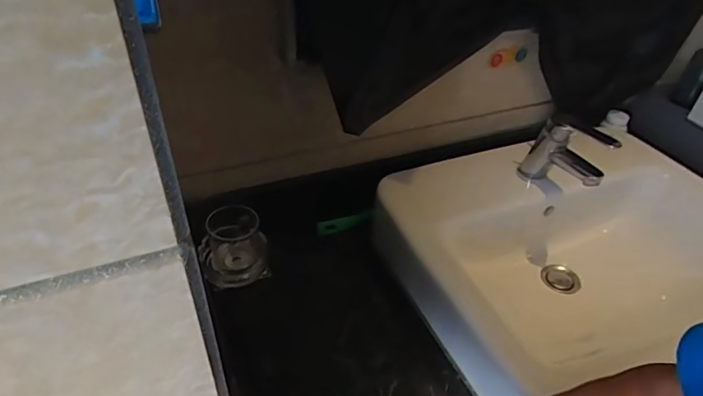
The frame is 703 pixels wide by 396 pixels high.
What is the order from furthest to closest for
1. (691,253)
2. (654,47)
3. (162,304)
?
(654,47)
(691,253)
(162,304)

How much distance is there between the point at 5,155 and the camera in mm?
128

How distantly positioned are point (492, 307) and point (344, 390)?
22.8 cm

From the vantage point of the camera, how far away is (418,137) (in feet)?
2.733

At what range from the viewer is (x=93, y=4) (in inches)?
4.51

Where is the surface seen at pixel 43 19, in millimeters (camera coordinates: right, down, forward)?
(-75, -43, 112)

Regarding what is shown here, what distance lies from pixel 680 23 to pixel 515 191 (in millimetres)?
404

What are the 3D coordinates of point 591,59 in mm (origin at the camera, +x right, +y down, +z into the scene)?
(398, -230, 799)

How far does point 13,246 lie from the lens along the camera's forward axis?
144 millimetres

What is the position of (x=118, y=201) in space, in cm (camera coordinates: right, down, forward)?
(-7.6, 0.1, 15.1)

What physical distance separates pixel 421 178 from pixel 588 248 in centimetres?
31.1

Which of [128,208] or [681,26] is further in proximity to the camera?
[681,26]

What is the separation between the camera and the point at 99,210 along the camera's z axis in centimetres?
15.0

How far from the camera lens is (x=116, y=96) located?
0.130 metres

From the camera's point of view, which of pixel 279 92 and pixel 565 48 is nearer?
pixel 279 92

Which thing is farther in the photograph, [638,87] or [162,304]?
[638,87]

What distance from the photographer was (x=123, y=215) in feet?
0.507

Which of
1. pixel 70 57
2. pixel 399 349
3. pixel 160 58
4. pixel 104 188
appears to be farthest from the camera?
pixel 399 349

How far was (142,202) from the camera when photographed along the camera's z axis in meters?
0.155

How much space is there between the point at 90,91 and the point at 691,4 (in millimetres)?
964

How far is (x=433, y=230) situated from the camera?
2.280 ft

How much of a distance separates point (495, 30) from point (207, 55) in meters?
0.417

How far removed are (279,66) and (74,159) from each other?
554 mm
